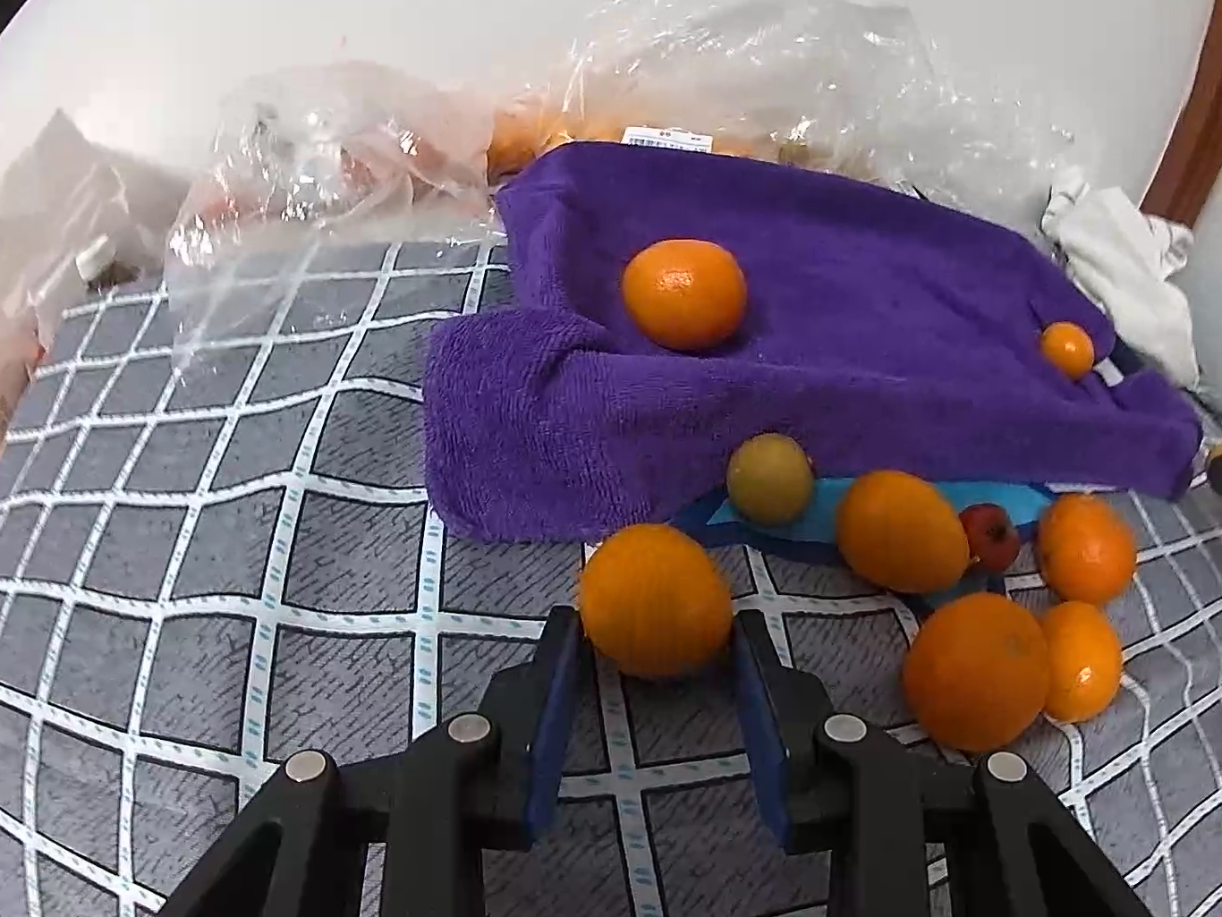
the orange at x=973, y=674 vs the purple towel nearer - the orange
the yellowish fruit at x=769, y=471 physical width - 1in
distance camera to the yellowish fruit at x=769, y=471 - 6in
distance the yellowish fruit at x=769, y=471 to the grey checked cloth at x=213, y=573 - 6in
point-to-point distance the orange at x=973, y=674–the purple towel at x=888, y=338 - 7in
